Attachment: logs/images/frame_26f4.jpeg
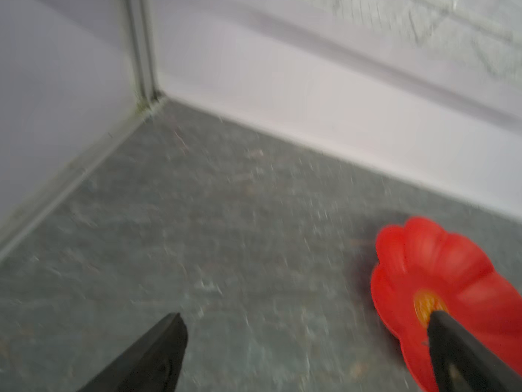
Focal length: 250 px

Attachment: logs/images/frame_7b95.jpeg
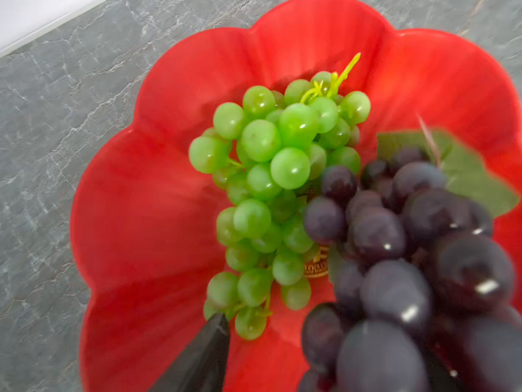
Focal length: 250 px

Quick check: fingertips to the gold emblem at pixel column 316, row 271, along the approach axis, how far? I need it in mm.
57 millimetres ahead.

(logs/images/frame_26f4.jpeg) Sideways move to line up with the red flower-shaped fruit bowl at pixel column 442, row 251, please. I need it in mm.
Close to 252 millimetres right.

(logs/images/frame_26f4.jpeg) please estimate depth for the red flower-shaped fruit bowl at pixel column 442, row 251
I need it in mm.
About 435 millimetres.

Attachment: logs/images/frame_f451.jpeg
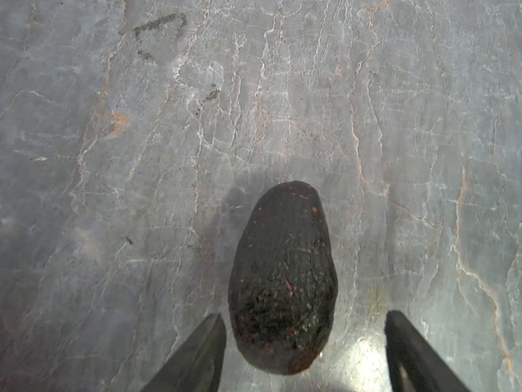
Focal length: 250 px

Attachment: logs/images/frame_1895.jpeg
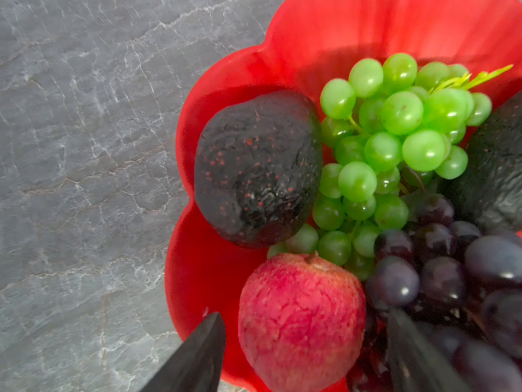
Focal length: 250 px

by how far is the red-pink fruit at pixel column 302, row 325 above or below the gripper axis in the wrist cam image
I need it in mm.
Roughly 9 millimetres up.

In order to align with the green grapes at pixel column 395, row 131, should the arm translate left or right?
Confirmed: right.

